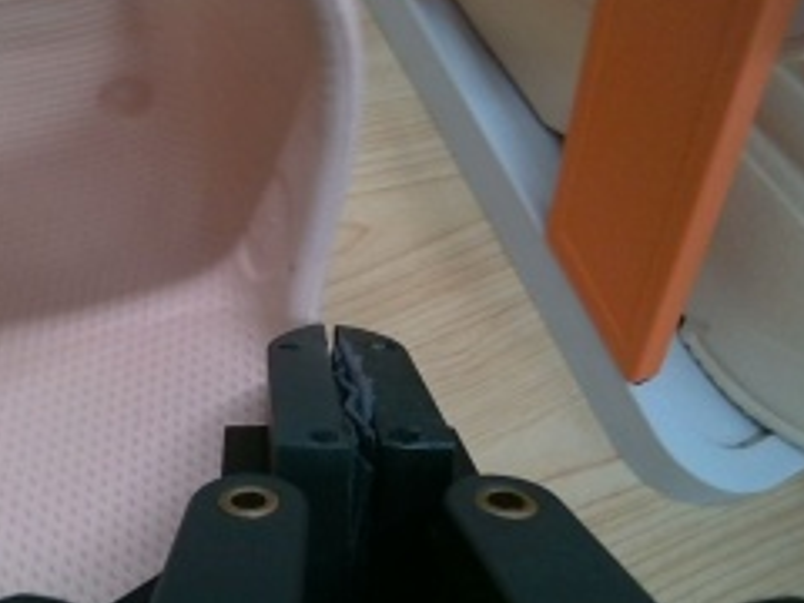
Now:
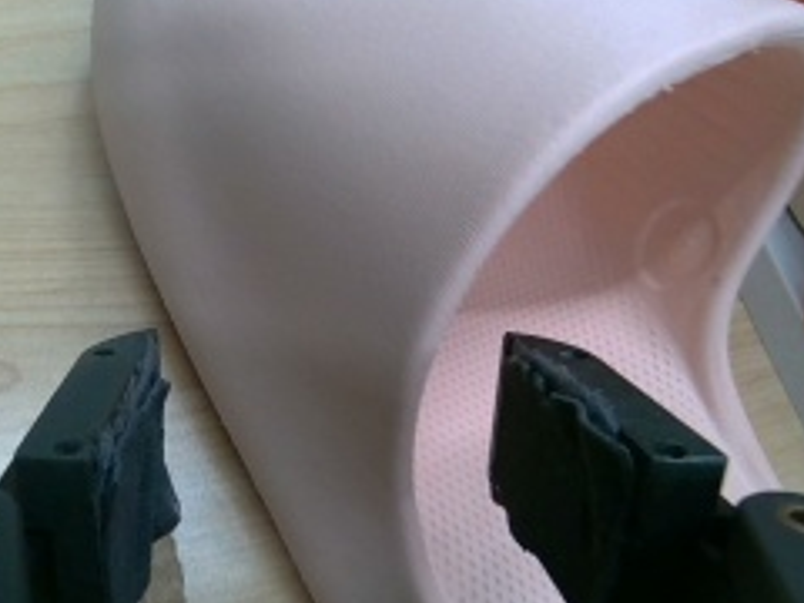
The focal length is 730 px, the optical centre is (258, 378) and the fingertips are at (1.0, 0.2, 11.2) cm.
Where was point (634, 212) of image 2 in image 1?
[215, 167]
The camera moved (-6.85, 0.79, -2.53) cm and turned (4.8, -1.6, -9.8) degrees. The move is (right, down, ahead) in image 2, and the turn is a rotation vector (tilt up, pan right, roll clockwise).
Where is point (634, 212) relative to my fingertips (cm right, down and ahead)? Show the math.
Same point in image 1: (215, 167)
Lens distortion: small
With the camera's turn undone = (215, 167) rotated by (-4.8, 1.6, 9.8) degrees = (267, 229)
Disparity in x = 267 - 634 = -367 px
Pixels from centre = 267 - 258 = 9 px
Depth = (focal length * move right - pixels from centre * move ahead) / disparity = (730 * (-6.85) - 9 * (-2.53)) / (-367) = (-5000.5 - (-22.77)) / (-367) = -4977.73 / (-367) = 13.6 cm
Right of the camera = (x - centre x) * depth / focal length = (634 - 258) * 13.6 / 730 = 7.0 cm
Down from the camera = (y - centre y) * depth / focal length = (212 - 378) * 13.6 / 730 = -3.1 cm
Offset = (right, down, depth) - fingertips = (7.0, -3.1, 13.6) - (1.0, 0.2, 11.2) = (6.0, -3.3, 2.4) cm
If I closed now, would that point be between the fingertips? no
